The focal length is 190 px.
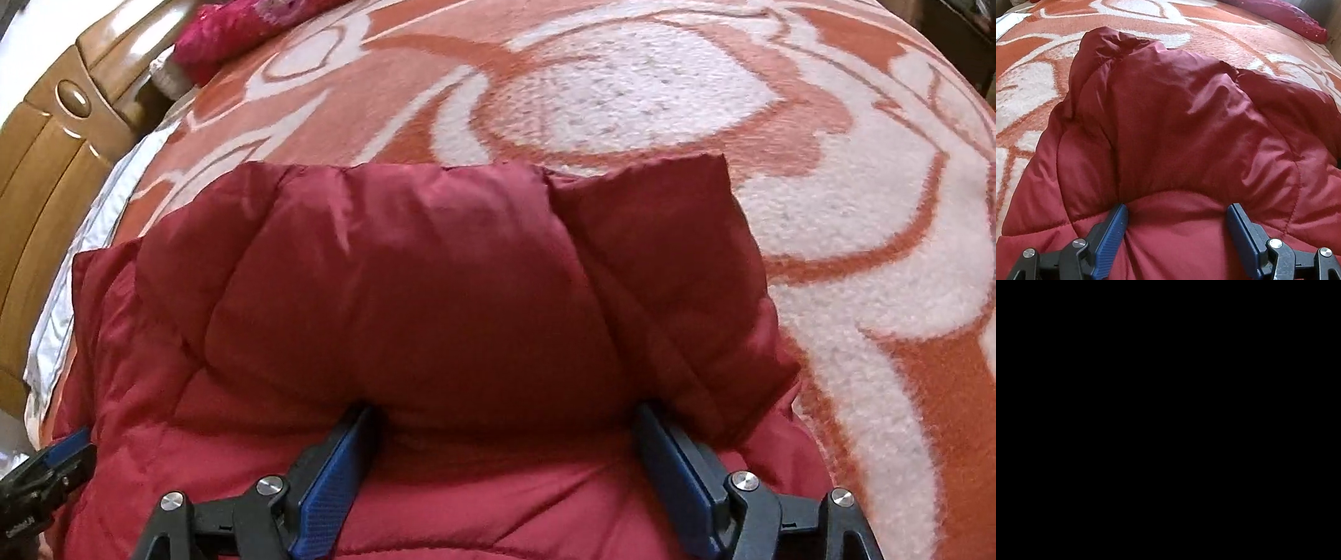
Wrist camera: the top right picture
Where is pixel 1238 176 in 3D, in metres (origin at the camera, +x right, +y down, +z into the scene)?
(0.046, 0.023, 0.115)

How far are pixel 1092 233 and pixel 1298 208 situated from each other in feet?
0.447

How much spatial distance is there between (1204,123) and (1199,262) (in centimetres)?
8.7

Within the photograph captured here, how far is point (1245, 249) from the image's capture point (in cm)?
7.4

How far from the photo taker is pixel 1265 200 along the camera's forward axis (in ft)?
0.363

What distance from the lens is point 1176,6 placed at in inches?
21.04

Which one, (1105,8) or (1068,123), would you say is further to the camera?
(1105,8)

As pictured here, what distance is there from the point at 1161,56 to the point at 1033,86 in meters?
0.258

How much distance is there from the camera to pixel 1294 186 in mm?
113

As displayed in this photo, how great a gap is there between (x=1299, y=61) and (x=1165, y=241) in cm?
66.2

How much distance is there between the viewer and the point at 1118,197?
11.2 centimetres

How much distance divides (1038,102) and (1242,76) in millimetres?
275

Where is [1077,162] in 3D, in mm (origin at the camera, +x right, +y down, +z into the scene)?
(-59, 14, 109)

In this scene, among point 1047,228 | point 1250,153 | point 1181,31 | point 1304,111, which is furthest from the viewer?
point 1181,31

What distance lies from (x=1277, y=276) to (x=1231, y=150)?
0.085 m

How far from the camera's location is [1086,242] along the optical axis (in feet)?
0.225

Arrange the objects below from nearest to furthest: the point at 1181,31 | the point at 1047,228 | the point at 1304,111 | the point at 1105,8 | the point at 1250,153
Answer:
1. the point at 1047,228
2. the point at 1250,153
3. the point at 1304,111
4. the point at 1181,31
5. the point at 1105,8

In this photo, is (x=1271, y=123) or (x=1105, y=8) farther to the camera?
(x=1105, y=8)

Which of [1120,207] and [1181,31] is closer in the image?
[1120,207]

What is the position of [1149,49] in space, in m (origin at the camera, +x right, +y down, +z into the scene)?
(-0.015, -0.070, 0.131)

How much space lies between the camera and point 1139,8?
19.01 inches

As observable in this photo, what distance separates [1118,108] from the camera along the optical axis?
0.116 meters

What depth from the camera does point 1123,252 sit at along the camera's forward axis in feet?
0.305
